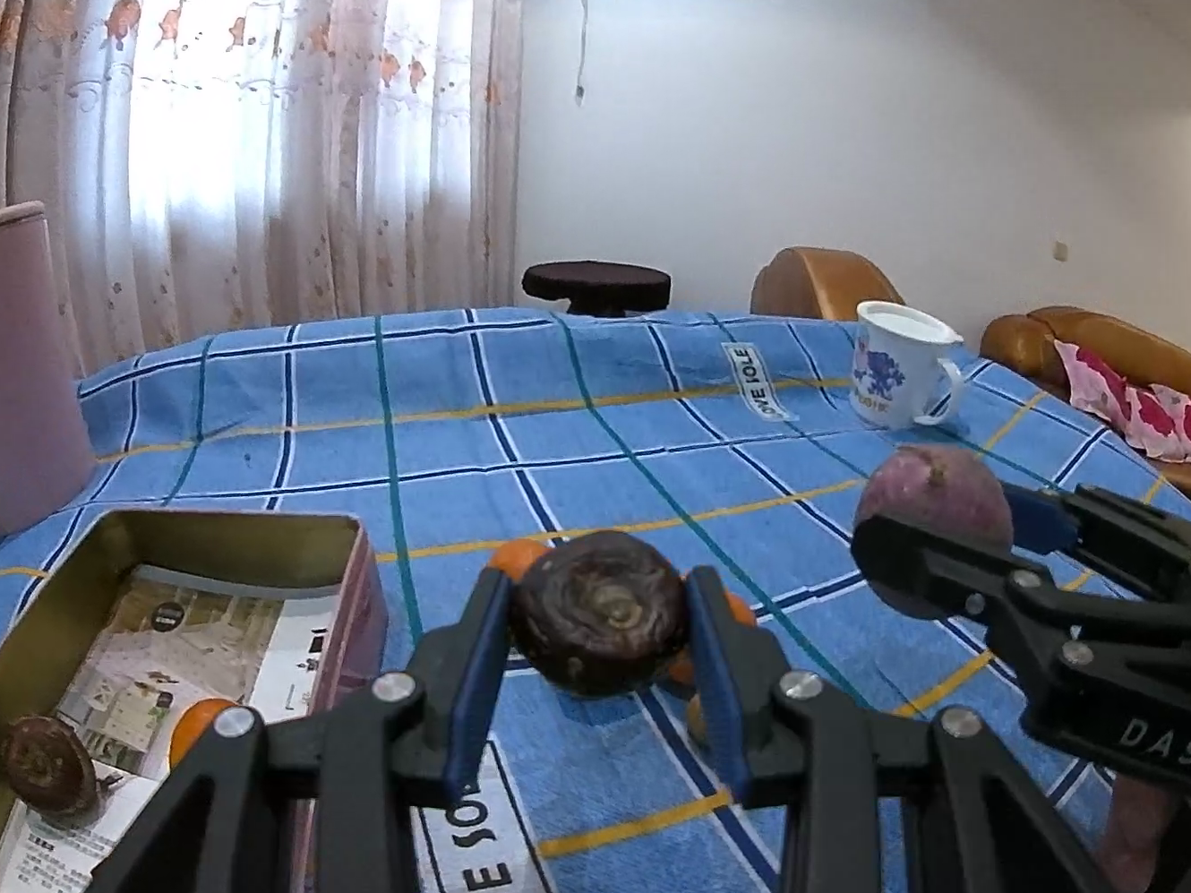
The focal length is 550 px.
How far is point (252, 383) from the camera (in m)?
0.367
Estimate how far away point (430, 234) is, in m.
1.898
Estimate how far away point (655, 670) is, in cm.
10.4
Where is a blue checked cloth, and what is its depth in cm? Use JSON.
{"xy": [466, 432], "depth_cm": 38.2}
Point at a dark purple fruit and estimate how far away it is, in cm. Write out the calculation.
Location: (595, 613)
Edge pixels: (543, 556), (661, 674)
Apparent size = sqrt((661 - 543)**2 + (674 - 556)**2) = 167 px
Physical size ~ 3.5 cm
Distance from the camera = focal length * physical size / apparent size = 550 * 3.5 / 167 = 11.5 cm
